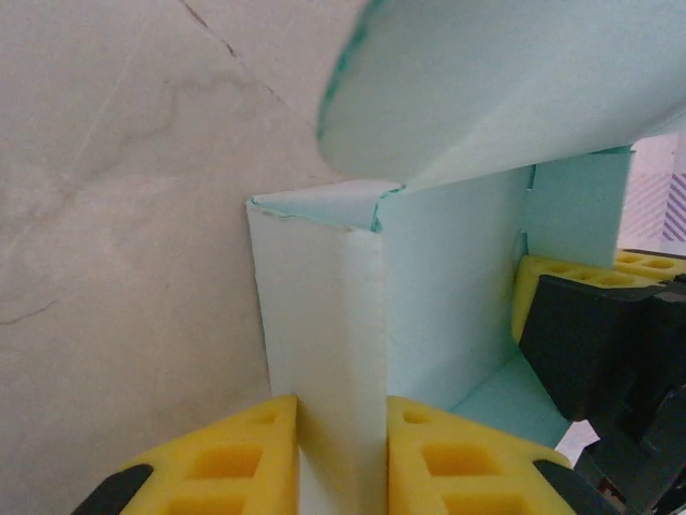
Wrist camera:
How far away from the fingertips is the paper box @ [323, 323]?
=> 1.1 in
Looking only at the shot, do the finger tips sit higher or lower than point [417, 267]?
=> lower
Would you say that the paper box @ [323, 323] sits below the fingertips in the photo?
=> no
